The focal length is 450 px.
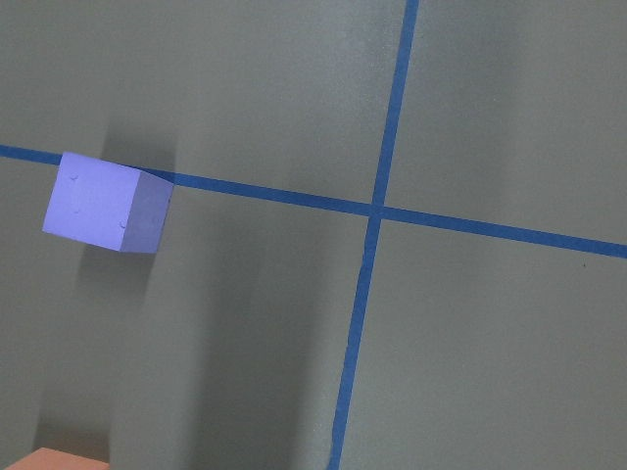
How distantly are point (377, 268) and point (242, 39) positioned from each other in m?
0.23

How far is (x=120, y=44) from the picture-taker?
394 millimetres

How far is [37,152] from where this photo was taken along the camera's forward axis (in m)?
0.39

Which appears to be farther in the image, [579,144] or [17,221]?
[17,221]

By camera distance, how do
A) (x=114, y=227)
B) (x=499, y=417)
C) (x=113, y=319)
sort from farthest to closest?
(x=113, y=319) → (x=499, y=417) → (x=114, y=227)

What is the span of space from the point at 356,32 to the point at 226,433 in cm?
34.7

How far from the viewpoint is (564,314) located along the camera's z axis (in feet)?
1.15

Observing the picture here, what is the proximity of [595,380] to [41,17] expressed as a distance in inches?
21.87

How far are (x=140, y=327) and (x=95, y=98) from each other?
0.663 ft

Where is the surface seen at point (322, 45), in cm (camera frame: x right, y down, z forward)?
(0.8, -15.8, 38.1)

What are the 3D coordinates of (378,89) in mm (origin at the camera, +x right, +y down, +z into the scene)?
(54, -119, 375)

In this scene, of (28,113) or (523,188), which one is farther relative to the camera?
(28,113)

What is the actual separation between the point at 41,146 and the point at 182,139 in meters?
0.13

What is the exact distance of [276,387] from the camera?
1.194ft

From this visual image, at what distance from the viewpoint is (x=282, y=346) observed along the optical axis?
1.201 ft

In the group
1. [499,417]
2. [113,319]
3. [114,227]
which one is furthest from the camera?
[113,319]

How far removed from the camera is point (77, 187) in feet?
1.06

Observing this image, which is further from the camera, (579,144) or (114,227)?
(579,144)

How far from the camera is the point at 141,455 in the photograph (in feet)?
1.21

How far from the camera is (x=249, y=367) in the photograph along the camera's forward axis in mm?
367

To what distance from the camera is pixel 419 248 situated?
1.192 ft

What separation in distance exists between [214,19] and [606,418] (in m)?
0.45

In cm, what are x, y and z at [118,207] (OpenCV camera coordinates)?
(-13.9, -1.9, 32.1)
